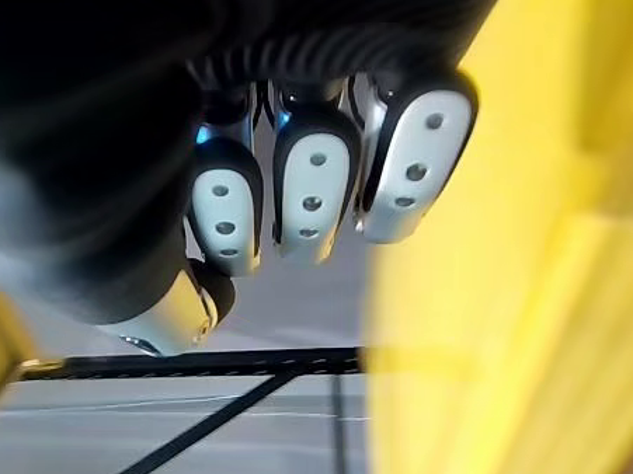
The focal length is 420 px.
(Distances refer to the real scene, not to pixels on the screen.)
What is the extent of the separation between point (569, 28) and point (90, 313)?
0.538ft

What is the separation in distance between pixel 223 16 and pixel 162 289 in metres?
0.04

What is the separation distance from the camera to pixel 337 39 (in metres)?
0.07

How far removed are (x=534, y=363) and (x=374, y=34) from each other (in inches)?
4.70

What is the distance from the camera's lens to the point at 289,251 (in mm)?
104

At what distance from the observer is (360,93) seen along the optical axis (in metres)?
0.14

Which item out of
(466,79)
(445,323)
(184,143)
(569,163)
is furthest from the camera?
(445,323)

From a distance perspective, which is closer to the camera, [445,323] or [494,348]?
[494,348]

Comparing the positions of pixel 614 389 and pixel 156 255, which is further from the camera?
pixel 614 389

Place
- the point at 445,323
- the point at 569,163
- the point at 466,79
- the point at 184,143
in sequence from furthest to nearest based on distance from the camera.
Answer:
the point at 445,323 → the point at 569,163 → the point at 466,79 → the point at 184,143

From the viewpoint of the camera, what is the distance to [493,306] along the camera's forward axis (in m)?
0.17

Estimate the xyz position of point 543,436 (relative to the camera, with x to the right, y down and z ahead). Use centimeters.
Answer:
(8.3, 7.4, 16.0)

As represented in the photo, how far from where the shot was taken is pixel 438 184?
98 mm

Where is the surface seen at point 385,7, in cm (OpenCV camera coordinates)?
(0.9, -3.3, 6.6)

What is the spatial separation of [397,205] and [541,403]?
0.10 meters

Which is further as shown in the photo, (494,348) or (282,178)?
(494,348)

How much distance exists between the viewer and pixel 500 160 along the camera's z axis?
0.20 meters

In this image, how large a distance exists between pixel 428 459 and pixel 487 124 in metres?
0.17

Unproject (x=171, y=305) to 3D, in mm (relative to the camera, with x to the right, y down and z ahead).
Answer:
(-29, 13, 81)

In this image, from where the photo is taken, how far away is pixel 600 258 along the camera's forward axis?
0.14 metres

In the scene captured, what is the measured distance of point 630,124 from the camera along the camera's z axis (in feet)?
0.43

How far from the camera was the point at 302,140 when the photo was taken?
0.267ft

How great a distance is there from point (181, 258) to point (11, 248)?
0.03m
